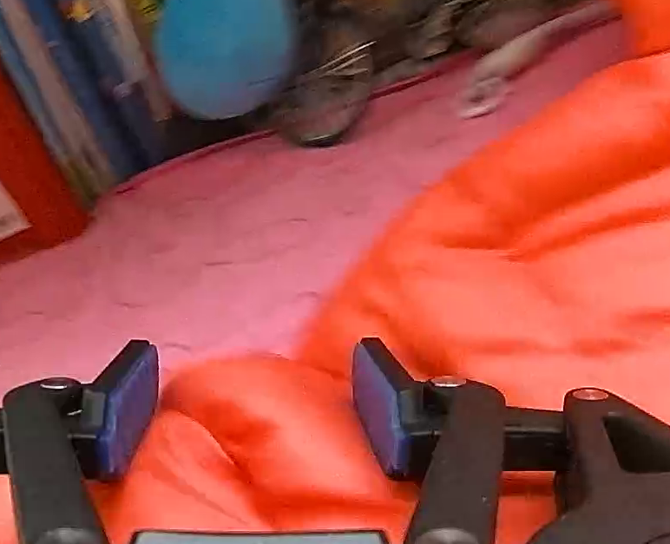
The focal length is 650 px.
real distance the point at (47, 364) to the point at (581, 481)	22.7 cm.
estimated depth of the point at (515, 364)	13.7 cm.
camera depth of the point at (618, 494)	7.0 cm.
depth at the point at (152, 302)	25.7 cm.
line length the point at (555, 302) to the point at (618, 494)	7.7 cm.
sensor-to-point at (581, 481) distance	7.8 cm.
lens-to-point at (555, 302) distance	14.3 cm.
